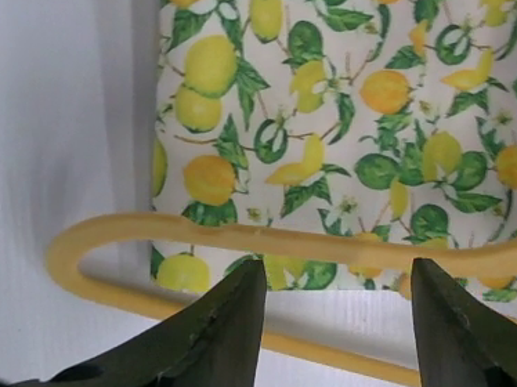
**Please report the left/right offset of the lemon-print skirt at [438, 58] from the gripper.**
right by 49 millimetres

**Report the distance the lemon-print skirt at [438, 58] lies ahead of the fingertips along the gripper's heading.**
130 millimetres

